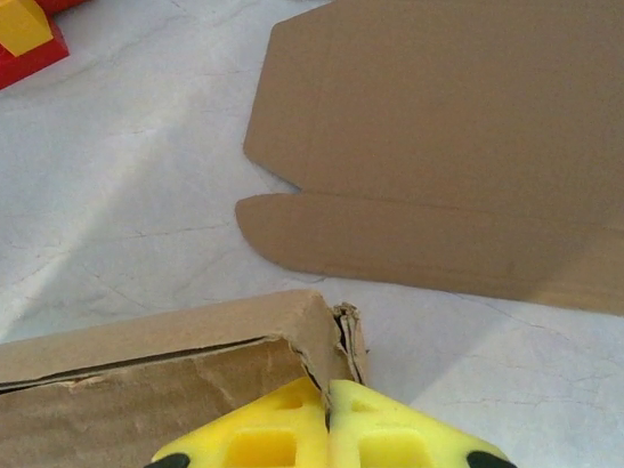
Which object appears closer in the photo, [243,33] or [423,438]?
[423,438]

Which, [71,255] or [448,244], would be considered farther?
[71,255]

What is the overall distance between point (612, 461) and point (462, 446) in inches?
9.09

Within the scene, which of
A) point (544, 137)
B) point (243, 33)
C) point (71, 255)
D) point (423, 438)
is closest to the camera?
point (423, 438)

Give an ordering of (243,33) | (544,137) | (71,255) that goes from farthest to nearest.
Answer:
(243,33)
(71,255)
(544,137)

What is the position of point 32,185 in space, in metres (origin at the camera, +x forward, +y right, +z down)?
(0.329, -0.204, -0.035)

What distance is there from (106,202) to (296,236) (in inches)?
5.49

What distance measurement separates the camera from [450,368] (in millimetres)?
254

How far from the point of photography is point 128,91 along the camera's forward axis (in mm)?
341

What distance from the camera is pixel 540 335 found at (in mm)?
252

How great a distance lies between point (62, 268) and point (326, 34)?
0.818 ft

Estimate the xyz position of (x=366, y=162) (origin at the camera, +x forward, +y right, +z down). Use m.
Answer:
(0.293, 0.036, -0.047)

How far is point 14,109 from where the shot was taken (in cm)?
35.2

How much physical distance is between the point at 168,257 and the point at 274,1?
0.211 meters

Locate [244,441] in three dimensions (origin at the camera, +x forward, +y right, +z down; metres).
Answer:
(0.071, -0.011, 0.033)

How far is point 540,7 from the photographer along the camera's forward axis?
0.311 meters

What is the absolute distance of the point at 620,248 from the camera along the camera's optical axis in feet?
0.843

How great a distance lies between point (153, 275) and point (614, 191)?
294 mm

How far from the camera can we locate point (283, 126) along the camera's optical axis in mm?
310

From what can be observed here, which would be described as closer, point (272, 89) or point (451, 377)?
point (451, 377)

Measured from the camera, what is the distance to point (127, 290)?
0.295 m

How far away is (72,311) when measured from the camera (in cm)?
29.6

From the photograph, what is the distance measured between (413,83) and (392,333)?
6.64 inches
